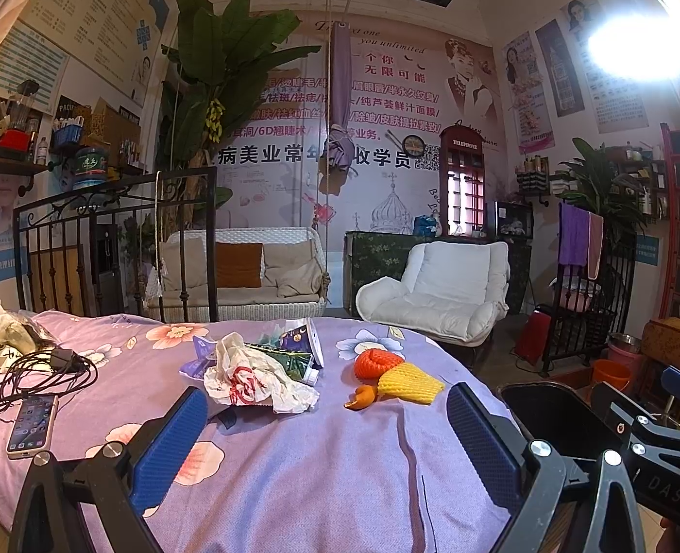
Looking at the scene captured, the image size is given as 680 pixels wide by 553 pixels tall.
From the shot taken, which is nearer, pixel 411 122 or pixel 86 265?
pixel 86 265

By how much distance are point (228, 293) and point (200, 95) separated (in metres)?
1.54

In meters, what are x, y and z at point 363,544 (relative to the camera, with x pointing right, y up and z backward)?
(0.021, -0.202, -0.159)

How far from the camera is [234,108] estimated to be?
7.227 ft

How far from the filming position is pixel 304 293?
1.71 meters

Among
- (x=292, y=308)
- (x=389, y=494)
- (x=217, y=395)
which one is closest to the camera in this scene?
(x=389, y=494)

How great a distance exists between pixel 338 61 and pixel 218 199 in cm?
176.8

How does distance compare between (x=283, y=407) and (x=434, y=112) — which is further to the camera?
(x=434, y=112)

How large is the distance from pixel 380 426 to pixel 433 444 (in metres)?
0.07

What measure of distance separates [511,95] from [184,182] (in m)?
3.68

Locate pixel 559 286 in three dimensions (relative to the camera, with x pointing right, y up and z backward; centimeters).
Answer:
(119.8, -2.5, -130.5)

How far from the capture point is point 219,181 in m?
2.64

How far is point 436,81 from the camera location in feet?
9.13

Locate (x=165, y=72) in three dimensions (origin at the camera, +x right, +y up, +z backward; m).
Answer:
(-1.725, 2.154, -2.132)

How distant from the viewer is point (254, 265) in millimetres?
2035

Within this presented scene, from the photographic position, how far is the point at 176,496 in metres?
0.19

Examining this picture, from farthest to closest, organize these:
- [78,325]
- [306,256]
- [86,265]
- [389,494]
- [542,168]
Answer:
[542,168] → [306,256] → [86,265] → [78,325] → [389,494]

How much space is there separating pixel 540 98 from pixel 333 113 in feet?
7.37

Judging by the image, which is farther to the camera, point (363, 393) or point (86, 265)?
point (86, 265)

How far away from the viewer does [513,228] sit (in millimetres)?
2753

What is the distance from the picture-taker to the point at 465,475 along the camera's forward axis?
0.766 feet

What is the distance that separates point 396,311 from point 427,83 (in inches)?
109.29

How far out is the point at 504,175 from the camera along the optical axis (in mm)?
2991
